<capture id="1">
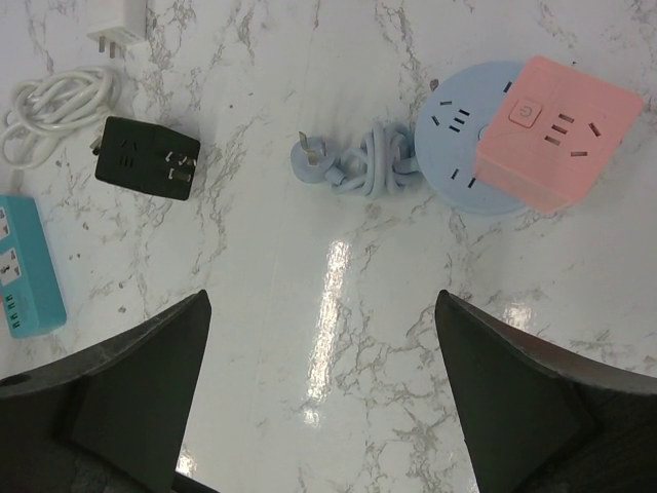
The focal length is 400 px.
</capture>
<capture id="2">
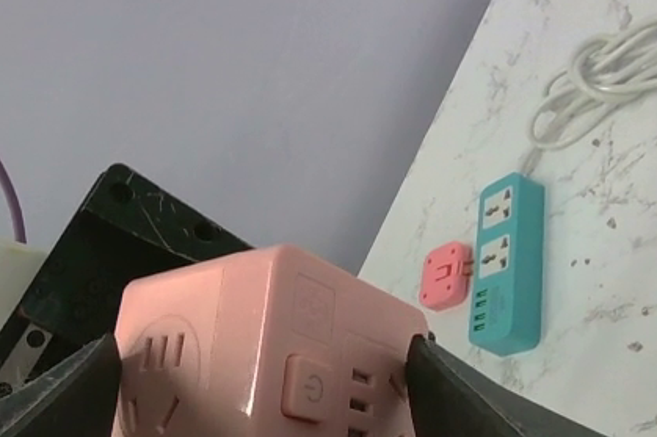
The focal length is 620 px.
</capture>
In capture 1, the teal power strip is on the left.
